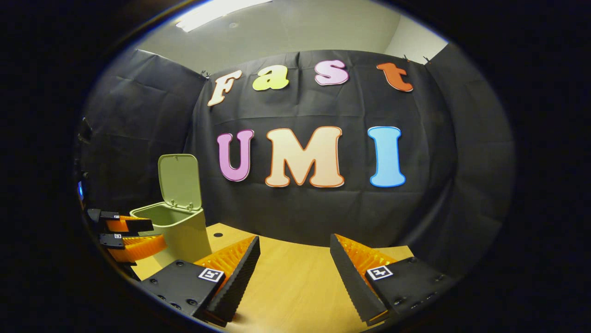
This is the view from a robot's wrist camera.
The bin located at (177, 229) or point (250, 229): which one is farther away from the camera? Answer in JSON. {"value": "point (250, 229)"}
